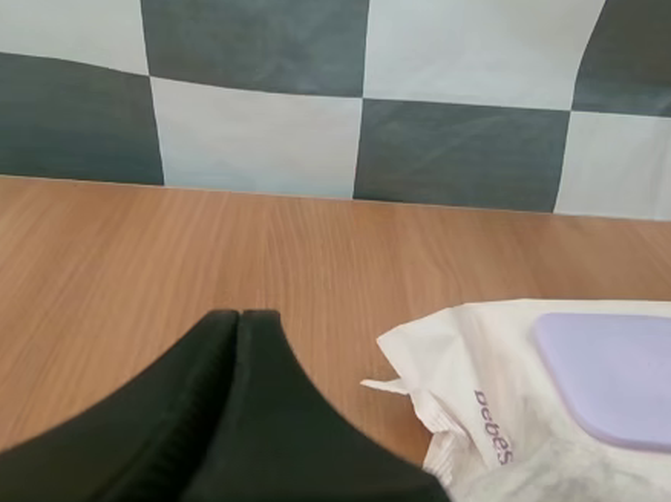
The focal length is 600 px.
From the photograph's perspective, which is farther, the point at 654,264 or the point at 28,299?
the point at 654,264

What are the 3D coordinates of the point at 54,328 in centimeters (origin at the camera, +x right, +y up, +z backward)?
(-15.7, -4.3, -33.0)

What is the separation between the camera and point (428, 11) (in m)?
0.397

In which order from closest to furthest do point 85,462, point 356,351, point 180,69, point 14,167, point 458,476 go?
point 85,462 < point 458,476 < point 356,351 < point 180,69 < point 14,167

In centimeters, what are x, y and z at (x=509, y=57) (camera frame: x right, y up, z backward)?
(12.2, 13.6, -41.3)

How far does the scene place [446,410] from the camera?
251mm

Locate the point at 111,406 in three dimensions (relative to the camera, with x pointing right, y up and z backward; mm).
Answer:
(-30, -21, -81)

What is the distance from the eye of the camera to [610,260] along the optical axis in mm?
428

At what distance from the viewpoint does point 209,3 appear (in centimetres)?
39.3

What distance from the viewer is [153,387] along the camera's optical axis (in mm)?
88

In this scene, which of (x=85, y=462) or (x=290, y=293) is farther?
(x=290, y=293)

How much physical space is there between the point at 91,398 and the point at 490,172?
32.0 centimetres

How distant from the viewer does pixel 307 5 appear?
396 mm

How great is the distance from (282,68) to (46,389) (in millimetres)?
257

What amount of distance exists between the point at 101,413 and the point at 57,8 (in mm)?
403

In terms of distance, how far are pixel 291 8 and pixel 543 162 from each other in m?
0.220

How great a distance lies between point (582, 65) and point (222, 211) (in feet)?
0.924

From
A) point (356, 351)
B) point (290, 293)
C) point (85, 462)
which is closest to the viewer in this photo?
point (85, 462)

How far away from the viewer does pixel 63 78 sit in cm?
42.3

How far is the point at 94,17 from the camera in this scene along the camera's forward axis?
397mm

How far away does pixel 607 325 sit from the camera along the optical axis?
0.811 ft

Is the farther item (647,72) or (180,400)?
(647,72)

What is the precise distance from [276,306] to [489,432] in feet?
0.549
